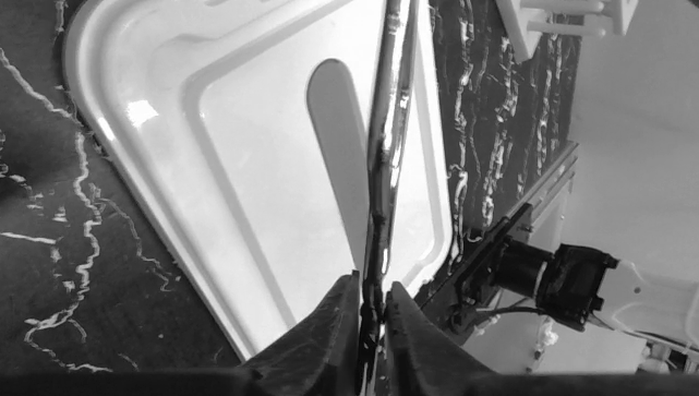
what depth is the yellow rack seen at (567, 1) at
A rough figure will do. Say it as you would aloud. forty-two centimetres
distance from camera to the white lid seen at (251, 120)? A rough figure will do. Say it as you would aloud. twenty-two centimetres
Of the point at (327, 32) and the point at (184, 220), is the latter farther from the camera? no
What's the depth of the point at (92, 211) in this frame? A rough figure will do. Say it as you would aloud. nineteen centimetres
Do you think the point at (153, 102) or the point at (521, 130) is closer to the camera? the point at (153, 102)
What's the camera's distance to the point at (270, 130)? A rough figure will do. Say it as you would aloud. twenty-three centimetres
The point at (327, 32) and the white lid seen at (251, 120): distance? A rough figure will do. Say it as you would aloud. six centimetres
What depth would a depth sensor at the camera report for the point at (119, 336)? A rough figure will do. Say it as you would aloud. twenty-one centimetres
